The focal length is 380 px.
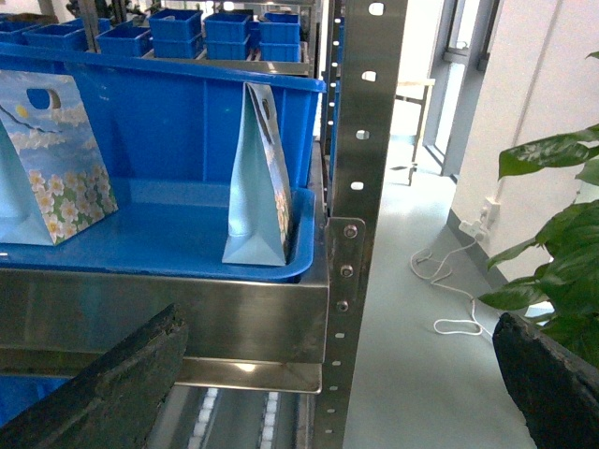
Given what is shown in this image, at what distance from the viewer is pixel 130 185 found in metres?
0.486

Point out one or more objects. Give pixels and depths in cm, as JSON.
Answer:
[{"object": "upright post", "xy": [360, 140], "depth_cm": 34.6}]

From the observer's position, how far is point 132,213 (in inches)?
17.39

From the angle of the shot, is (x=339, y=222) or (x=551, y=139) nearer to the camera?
(x=339, y=222)

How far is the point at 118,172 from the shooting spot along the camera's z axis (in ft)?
1.641

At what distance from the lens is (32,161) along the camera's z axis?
32.2 centimetres

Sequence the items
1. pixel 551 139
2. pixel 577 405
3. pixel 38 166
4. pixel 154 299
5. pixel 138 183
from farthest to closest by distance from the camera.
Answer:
pixel 551 139 → pixel 138 183 → pixel 38 166 → pixel 154 299 → pixel 577 405

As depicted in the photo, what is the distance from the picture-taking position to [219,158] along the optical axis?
1.602 feet

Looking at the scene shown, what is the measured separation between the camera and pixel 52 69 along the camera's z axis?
44.4 cm

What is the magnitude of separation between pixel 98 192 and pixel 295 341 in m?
0.289

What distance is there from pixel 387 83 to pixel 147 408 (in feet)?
1.019

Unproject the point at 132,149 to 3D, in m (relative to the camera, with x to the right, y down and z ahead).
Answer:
(-0.231, -0.110, 0.486)

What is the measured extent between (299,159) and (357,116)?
0.564 ft

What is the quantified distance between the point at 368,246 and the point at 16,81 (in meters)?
0.358

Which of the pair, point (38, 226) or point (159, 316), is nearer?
point (159, 316)

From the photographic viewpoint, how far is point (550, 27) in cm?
121.7

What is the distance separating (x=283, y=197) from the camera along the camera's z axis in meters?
0.357

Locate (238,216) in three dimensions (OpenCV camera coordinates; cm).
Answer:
(-5.9, -1.4, 31.5)
